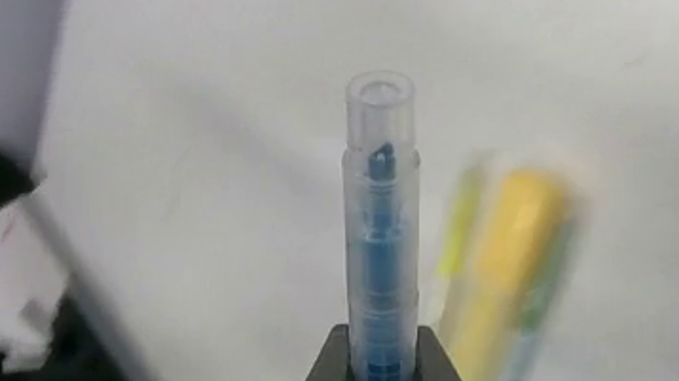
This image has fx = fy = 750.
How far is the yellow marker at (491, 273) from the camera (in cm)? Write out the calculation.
True size ≈ 2.3 cm
Edge pixels: (471, 265), (525, 288)
Size in the image = √((525 - 471)² + (288 - 265)²) = 59 px
Depth = focal length · true size / size in the image = 750 · 2.3 / 59 = 29.2 cm
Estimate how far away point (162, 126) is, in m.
0.505
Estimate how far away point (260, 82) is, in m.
0.418
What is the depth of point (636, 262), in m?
0.255
